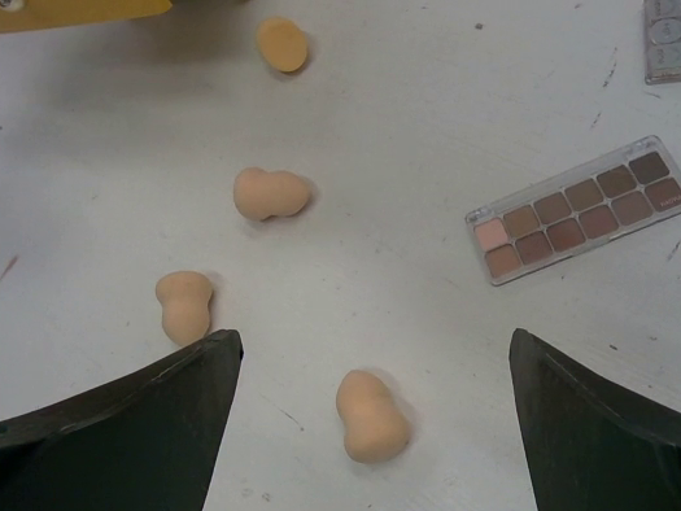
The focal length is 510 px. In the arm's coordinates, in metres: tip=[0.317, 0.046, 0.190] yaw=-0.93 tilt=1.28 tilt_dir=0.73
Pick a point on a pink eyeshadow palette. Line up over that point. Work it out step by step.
Pink eyeshadow palette: pixel (633, 188)
Where the gripper would land: (470, 419)
Gap right in the image ~ 0.110 m
Gap up in the image ~ 0.134 m
Image right, in the arm's axes = (cos(yaw), sin(yaw)) = (cos(-0.93), sin(-0.93)) = (0.598, -0.802)
Image up, in the arm's axes = (-sin(yaw), cos(yaw)) = (0.802, 0.598)
Move = gap right * image right + gap up * image up = 0.110 * (0.598, -0.802) + 0.134 * (0.802, 0.598) = (0.173, -0.008) m
Target = tip + move = (0.317, 0.046) + (0.173, -0.008) = (0.490, 0.038) m
Distance to move = sqrt(0.173**2 + (-0.008)**2) = 0.173 m
Already lined up (within 0.02 m)? 0.173 >= 0.02, so no
